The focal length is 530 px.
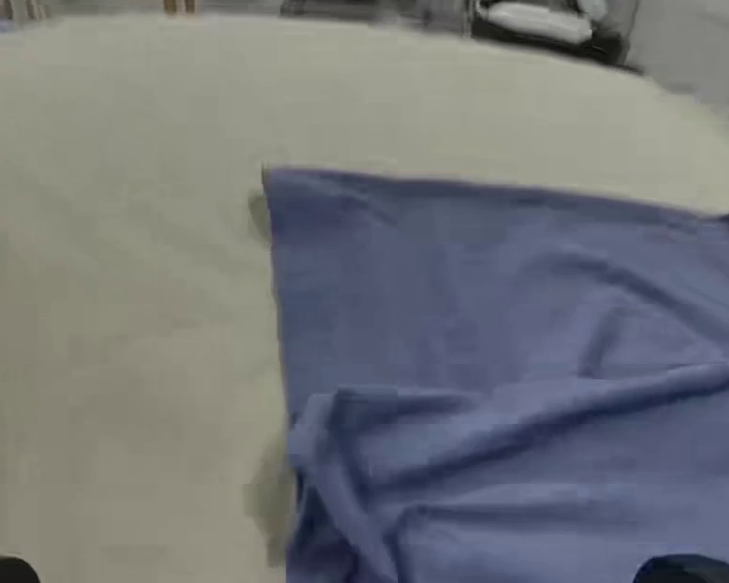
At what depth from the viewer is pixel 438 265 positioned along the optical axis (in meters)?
0.324

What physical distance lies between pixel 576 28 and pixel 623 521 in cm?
246.8

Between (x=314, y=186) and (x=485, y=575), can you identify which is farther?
(x=314, y=186)

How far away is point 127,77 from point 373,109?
0.287m

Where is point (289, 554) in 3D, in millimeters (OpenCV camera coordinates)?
(-27, 96, 178)

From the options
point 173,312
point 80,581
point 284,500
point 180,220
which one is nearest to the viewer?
point 80,581

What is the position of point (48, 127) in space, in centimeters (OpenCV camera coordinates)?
(-29.3, -15.5, 42.4)

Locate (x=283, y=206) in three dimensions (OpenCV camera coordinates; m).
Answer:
(-0.052, -0.055, 0.338)

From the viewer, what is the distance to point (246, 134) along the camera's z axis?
0.445 m

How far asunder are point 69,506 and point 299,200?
23.1cm

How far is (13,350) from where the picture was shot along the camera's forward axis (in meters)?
0.230

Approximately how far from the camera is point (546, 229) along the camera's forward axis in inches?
14.82

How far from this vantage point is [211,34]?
0.714 meters

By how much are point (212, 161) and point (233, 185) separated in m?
0.044

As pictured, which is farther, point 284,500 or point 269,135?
point 269,135

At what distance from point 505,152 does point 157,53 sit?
463 millimetres

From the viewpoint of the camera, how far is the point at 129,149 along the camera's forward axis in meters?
0.404

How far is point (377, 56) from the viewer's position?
2.287 feet

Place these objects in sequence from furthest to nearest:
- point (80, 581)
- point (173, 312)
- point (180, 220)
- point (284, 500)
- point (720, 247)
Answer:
point (720, 247) > point (180, 220) > point (173, 312) > point (284, 500) > point (80, 581)

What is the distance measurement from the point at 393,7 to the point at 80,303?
3.627 m

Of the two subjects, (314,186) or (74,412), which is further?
(314,186)

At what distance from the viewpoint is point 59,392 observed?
0.217 meters

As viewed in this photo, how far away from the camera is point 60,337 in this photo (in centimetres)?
24.3
